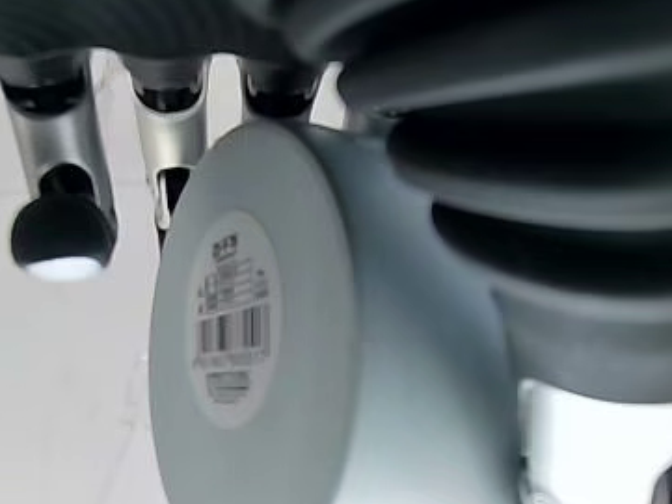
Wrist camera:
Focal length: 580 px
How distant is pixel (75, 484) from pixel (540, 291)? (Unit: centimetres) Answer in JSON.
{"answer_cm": 69.5}
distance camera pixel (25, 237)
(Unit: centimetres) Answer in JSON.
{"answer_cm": 11.0}
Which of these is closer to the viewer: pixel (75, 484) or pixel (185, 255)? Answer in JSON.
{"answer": "pixel (185, 255)"}
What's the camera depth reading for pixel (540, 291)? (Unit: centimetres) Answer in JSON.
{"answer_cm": 6.8}
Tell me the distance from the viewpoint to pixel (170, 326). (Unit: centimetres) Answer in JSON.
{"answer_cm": 11.7}
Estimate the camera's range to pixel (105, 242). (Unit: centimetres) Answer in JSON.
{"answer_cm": 11.4}
